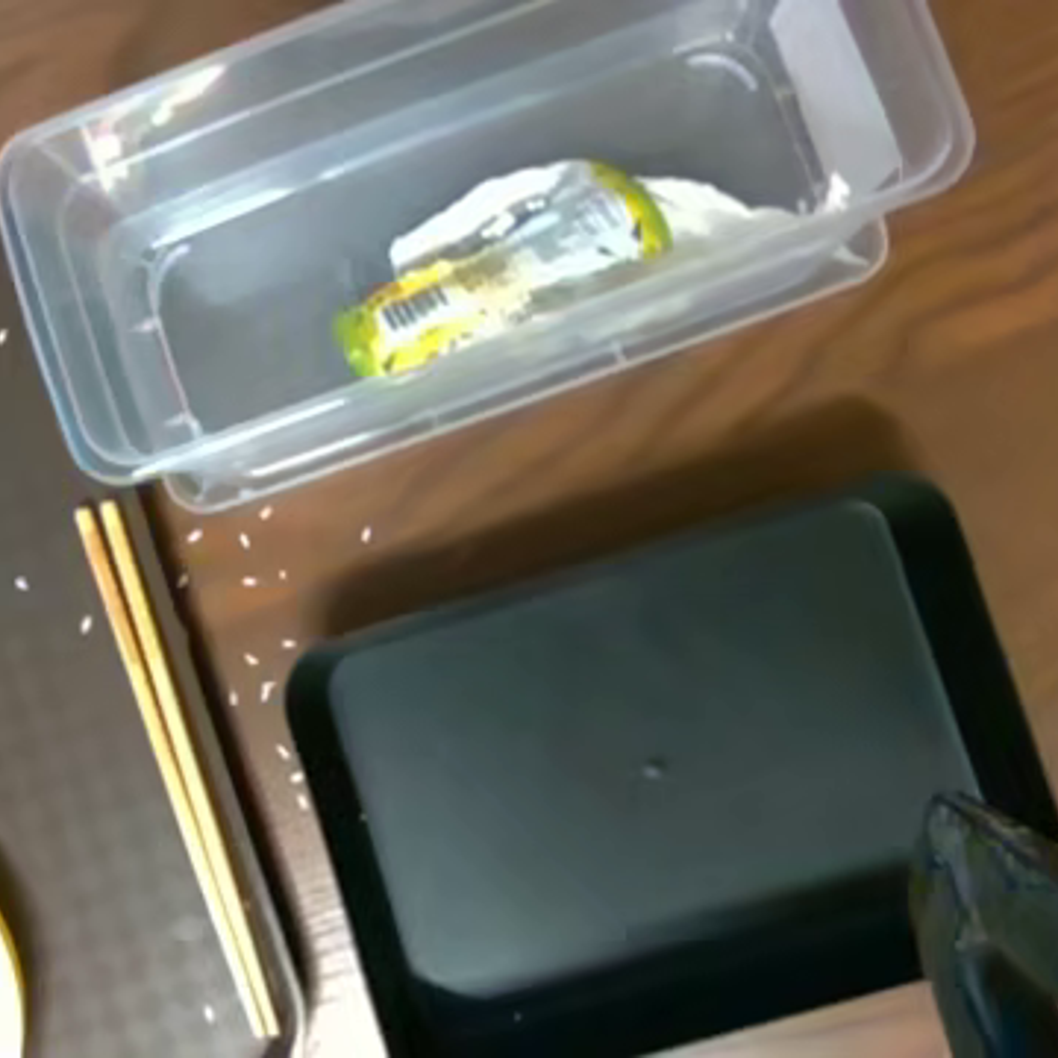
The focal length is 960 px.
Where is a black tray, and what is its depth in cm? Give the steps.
Location: (630, 750)
Opposite edges: (344, 894), (1014, 691)
Apparent span = sqrt((1014 - 344)^2 + (894 - 691)^2) = 700 px
Real span: about 27.3 cm
Depth = focal length * real span / apparent span = 960 * 27.3 / 700 = 37.4 cm
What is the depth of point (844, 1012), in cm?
38.9
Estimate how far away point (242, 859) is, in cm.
40.6
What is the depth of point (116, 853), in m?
0.415
